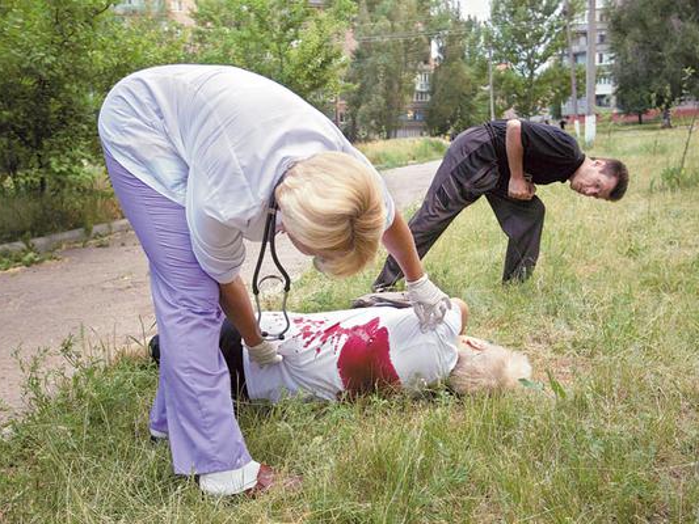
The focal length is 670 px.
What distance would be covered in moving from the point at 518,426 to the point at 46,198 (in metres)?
6.95

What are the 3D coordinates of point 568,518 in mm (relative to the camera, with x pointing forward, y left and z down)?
(1713, -564, 659)

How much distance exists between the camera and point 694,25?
32595 millimetres

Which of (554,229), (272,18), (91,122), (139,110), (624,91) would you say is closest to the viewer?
(139,110)

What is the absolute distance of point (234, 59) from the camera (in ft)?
41.6

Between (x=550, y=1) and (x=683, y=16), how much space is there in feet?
75.0

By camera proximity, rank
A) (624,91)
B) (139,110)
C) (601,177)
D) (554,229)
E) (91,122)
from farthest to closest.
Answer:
(624,91)
(91,122)
(554,229)
(601,177)
(139,110)

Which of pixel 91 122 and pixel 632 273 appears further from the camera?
pixel 91 122

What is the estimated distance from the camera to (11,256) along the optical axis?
254 inches

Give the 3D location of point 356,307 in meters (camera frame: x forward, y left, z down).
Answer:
(3.06, -0.03, 0.21)

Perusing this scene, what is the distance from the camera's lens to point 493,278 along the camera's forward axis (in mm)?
4527

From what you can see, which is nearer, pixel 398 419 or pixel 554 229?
pixel 398 419

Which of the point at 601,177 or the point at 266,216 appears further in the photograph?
the point at 601,177

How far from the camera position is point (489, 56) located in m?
53.0

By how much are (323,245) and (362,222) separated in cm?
12

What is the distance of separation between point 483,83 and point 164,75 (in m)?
57.6

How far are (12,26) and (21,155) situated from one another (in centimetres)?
162

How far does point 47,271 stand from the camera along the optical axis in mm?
6003

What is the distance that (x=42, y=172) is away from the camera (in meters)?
7.25

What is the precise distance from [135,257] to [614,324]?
4.81 m

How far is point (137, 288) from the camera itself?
5.25 metres

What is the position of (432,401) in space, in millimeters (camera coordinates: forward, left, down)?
(2635, -326, 551)

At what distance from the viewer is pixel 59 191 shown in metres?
8.01
